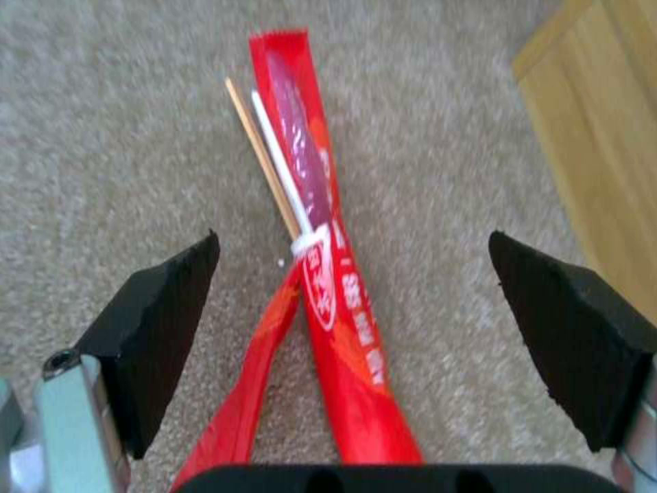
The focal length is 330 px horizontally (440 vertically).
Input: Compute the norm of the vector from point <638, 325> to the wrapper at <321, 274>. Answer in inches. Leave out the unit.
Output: 5.2
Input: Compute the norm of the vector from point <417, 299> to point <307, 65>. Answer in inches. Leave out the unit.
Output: 5.3
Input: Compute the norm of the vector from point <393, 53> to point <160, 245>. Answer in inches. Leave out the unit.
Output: 8.2
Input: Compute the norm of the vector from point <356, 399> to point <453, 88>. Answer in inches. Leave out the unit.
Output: 8.5
